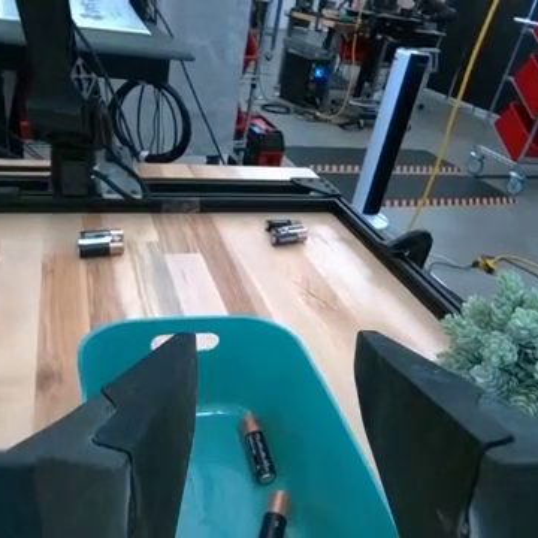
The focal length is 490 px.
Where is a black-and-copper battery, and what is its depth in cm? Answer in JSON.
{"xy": [290, 233], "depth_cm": 61.1}
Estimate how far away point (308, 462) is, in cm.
29.9
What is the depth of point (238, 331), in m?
0.342
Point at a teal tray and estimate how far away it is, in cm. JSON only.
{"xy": [260, 378], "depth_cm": 34.9}
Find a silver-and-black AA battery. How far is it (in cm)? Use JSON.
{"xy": [94, 247], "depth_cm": 52.6}
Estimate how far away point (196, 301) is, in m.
0.486
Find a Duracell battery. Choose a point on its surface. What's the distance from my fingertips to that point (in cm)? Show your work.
Where the fingertips would meet: at (272, 354), depth ≈ 10.9 cm
Duracell battery: at (257, 449), depth ≈ 32.9 cm
Ahead = object depth - fingertip depth = 32.9 - 10.9 = 22.0 cm
Right of the fingertips ≈ 1.2 cm
Down from the fingertips ≈ 10.2 cm
Distance = sqrt(ahead^2 + right^2 + down^2) = sqrt(22.0^2 + 1.2^2 + 10.2^2) = 24.3 cm
